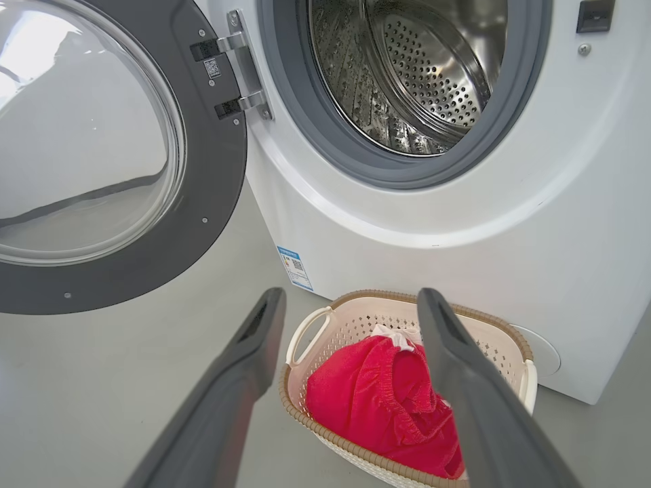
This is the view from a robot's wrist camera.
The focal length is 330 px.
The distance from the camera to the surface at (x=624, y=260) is twenty-seven centimetres.
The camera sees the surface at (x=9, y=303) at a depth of thirty-seven centimetres.
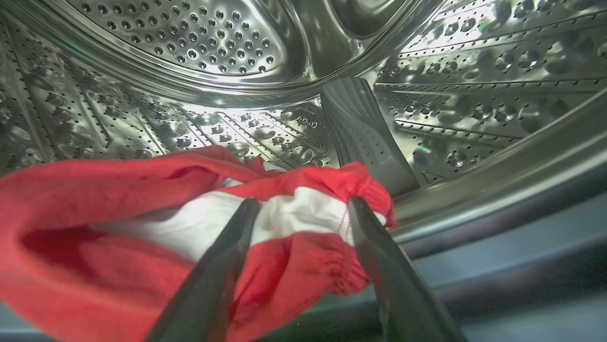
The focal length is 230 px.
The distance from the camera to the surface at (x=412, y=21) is twenty-four centimetres.
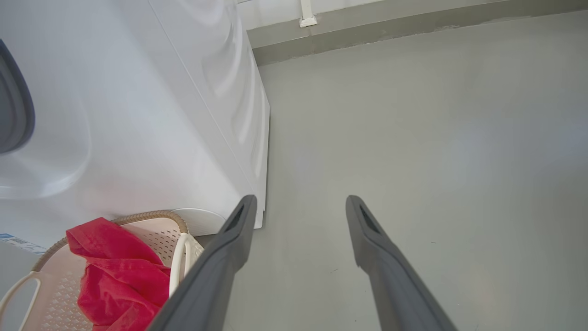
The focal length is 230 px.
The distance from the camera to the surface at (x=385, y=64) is sixty-nine centimetres.
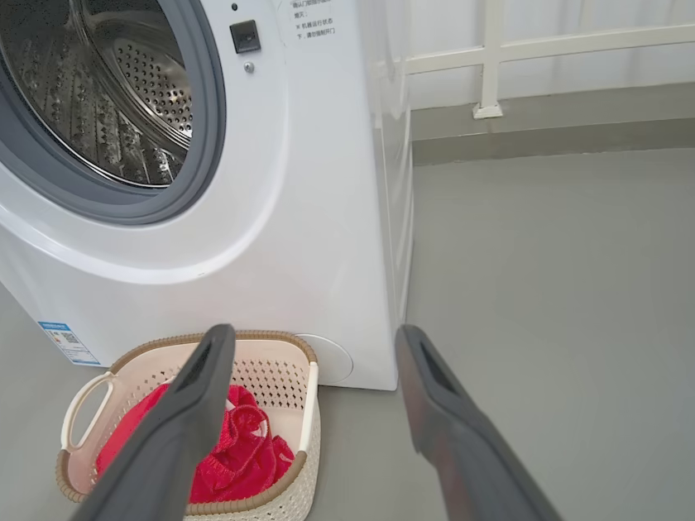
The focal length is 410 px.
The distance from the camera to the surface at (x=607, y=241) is seventy-two centimetres.
